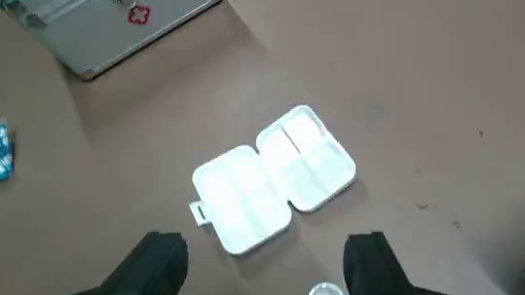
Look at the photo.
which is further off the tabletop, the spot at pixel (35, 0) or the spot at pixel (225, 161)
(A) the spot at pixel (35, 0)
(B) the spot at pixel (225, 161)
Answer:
(A)
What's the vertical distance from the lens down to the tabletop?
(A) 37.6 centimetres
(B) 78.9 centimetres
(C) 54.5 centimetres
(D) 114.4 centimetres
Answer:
(A)
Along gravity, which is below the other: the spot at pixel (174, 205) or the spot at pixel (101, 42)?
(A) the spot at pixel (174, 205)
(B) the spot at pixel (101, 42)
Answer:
(A)
